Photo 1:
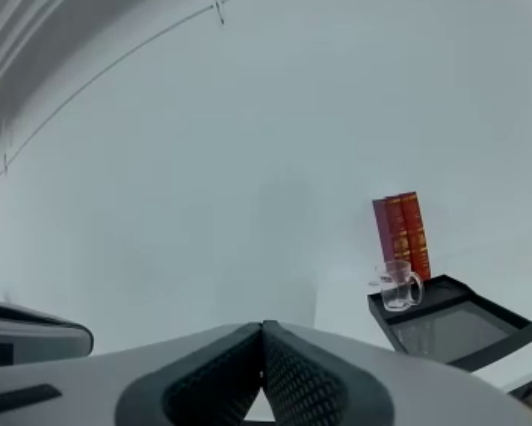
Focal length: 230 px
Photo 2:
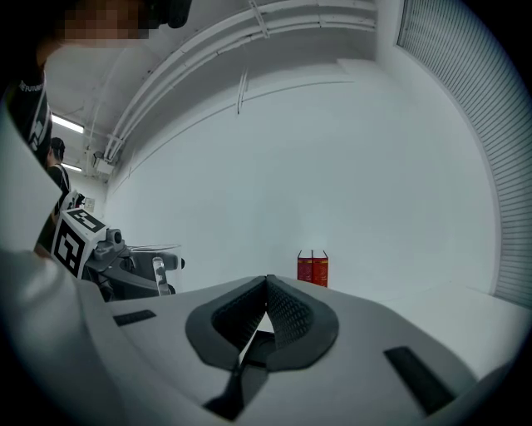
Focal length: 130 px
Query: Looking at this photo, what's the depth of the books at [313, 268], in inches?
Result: ~14.5 in
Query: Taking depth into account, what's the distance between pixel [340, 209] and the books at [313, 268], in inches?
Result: ~11.6 in
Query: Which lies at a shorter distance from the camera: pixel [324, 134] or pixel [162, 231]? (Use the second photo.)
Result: Pixel [324, 134]
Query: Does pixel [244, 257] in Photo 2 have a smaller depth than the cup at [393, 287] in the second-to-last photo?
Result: No
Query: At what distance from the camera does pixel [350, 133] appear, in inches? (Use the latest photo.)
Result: ~20.7 in
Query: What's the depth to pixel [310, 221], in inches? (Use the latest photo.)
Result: ~21.6 in
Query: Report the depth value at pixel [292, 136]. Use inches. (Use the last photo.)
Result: ~24.8 in
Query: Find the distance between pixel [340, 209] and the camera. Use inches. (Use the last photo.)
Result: ~20.1 in
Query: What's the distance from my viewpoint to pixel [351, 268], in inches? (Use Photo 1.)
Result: ~30.9 in
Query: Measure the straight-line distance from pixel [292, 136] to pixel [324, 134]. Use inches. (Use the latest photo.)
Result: ~6.9 in
